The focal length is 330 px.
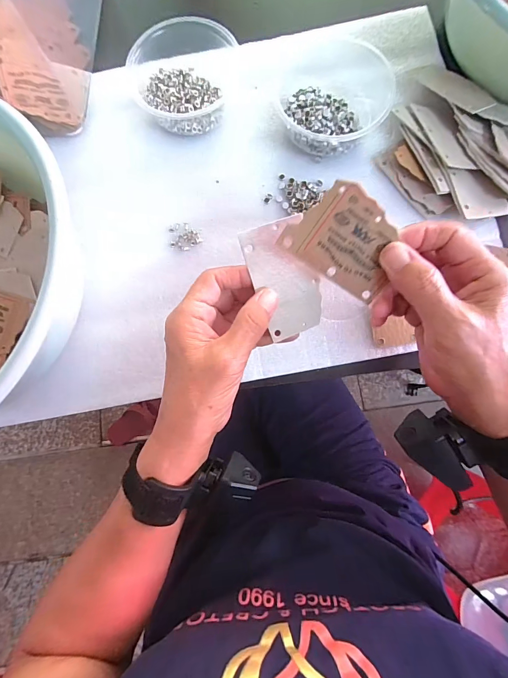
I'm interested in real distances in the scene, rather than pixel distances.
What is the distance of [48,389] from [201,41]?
369 mm

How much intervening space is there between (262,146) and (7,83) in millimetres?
249

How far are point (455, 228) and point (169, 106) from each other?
0.999 ft

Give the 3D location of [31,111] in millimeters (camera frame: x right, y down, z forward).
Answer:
(-219, -224, 328)

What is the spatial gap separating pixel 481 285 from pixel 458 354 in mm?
45

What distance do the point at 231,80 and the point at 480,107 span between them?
0.255 m

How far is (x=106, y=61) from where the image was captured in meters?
0.390

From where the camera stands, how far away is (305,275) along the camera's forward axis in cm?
25.8

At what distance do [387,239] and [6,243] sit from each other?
0.333 meters

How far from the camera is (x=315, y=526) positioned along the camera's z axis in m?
0.321

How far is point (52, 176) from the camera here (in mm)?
237

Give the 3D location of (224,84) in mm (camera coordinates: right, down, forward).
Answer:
(-32, -279, 365)

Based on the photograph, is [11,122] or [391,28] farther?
[391,28]

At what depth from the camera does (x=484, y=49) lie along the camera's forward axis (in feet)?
1.062

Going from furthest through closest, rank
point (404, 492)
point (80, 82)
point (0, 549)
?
point (0, 549) → point (404, 492) → point (80, 82)

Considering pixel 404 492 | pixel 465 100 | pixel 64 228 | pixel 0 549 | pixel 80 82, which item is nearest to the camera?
pixel 64 228

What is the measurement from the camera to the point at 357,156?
0.347 m

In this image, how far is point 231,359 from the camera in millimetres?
218

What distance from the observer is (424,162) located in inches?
12.63

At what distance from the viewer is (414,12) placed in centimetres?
37.5

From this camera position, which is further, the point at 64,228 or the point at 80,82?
the point at 80,82

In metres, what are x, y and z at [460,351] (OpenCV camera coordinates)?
(0.123, 0.007, 0.198)

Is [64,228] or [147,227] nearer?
[64,228]
